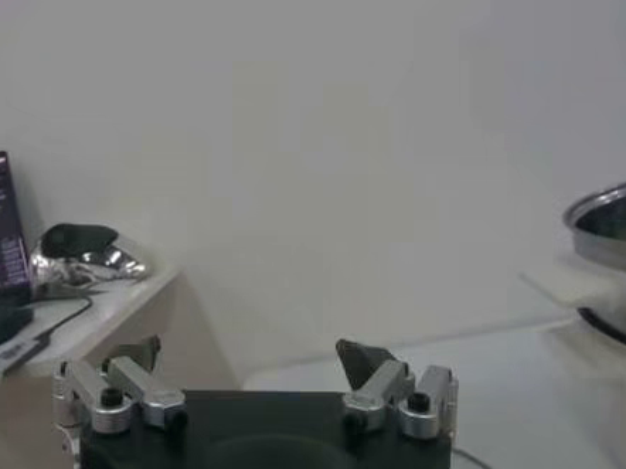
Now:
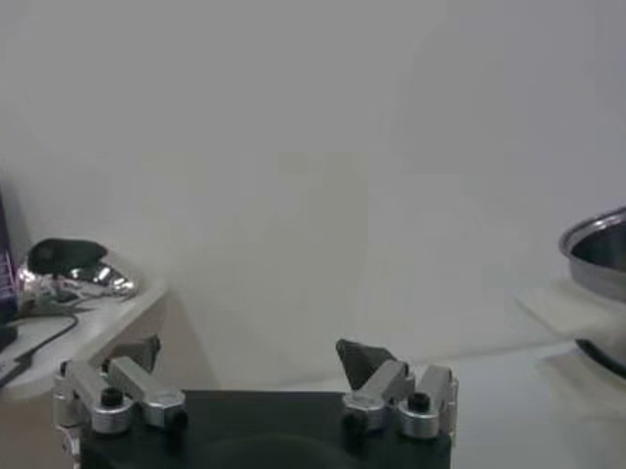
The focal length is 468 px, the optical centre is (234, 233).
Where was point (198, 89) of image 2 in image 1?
[205, 74]
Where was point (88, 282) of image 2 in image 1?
[100, 266]
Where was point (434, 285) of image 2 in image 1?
[440, 264]
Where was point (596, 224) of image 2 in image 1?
[601, 199]
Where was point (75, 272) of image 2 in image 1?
[87, 256]
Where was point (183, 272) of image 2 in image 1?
[192, 255]
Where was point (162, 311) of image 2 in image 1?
[172, 292]
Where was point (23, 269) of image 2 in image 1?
[36, 255]
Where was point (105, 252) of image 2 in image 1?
[116, 236]
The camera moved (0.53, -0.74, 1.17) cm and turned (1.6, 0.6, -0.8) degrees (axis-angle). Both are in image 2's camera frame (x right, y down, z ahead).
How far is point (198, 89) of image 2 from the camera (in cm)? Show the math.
Match in image 1: (205, 74)
Lens distortion: small
Without the rotation = (205, 74) rotated by (-1.6, -0.6, 0.8) degrees = (202, 88)
Shift in x = 202 - 198 = 4 px, too small to triangulate
Depth: about 71.9 cm
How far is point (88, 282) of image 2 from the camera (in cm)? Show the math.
Match in image 1: (100, 266)
Lens distortion: small
Without the rotation = (100, 266) rotated by (-1.6, -0.6, 0.8) degrees = (94, 277)
Shift in x = 94 - 88 = 6 px, too small to triangulate
Depth: about 71.1 cm
